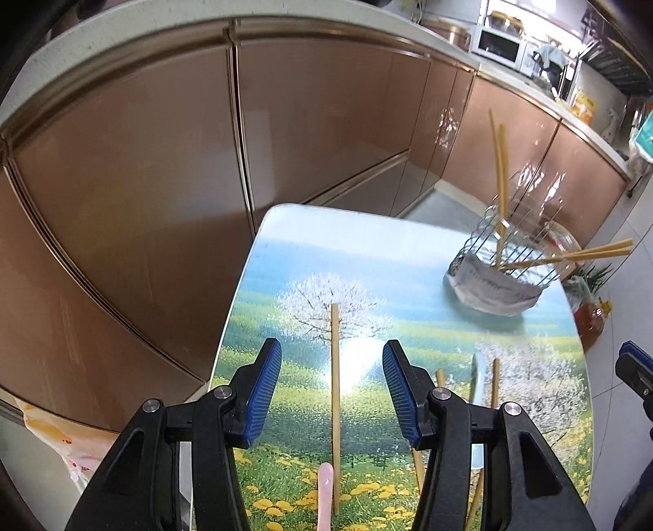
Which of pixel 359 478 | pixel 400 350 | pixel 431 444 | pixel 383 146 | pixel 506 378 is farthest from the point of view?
pixel 383 146

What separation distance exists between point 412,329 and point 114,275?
1.221ft

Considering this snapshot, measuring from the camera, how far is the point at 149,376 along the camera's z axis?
356 millimetres

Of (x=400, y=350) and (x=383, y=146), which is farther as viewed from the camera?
(x=383, y=146)

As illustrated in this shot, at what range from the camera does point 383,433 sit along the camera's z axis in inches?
8.52

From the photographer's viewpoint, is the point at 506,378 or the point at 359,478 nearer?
the point at 359,478

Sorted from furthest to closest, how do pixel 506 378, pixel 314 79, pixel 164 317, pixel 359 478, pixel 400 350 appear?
pixel 164 317 → pixel 314 79 → pixel 506 378 → pixel 359 478 → pixel 400 350

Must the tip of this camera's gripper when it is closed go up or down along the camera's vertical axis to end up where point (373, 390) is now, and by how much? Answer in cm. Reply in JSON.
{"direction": "down", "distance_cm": 8.3}

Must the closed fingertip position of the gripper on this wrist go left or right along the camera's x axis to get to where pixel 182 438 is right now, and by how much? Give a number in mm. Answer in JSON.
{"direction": "left", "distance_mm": 49}

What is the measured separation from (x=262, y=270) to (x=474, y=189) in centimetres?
124.8

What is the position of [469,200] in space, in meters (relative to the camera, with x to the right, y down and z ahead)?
(0.756, -0.426, 1.180)

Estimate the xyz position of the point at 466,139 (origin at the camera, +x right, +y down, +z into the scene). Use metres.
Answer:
(0.664, -0.682, 0.969)

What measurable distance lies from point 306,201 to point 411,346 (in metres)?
0.322

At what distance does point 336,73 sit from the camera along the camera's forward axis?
29.4 cm

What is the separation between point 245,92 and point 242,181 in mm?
125

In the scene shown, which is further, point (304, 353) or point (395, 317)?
point (395, 317)

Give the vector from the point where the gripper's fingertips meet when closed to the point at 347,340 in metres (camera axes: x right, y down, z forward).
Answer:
(0.019, 0.034, 0.146)

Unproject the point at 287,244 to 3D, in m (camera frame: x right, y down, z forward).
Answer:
(-0.061, -0.049, 0.351)

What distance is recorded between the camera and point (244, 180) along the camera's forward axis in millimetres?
314

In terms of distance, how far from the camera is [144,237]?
0.770 feet

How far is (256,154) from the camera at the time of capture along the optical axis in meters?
0.302

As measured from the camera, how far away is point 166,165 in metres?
0.208

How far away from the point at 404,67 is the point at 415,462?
67.6cm

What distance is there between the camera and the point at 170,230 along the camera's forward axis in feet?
0.864

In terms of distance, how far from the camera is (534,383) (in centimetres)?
24.5

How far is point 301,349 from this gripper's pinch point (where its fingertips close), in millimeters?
145

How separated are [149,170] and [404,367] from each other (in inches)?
11.13
